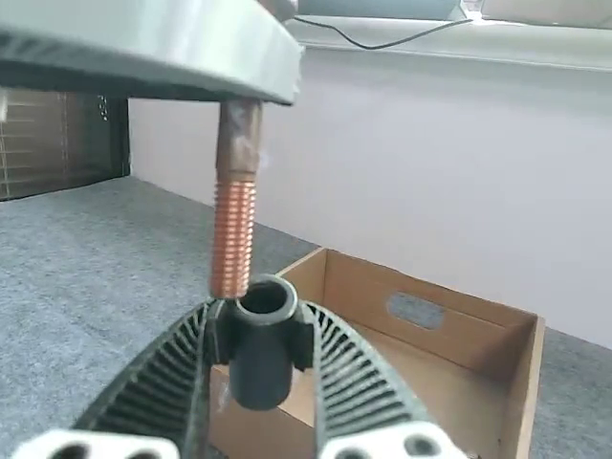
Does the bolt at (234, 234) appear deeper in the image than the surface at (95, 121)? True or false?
False.

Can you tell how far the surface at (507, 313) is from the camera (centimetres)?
32.2 cm.

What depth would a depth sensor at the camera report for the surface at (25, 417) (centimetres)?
27.4 cm.

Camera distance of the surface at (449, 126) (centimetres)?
43.2 cm.

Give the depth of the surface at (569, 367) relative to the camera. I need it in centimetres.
36.5 cm.

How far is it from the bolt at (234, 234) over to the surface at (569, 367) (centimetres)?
38.0 cm.

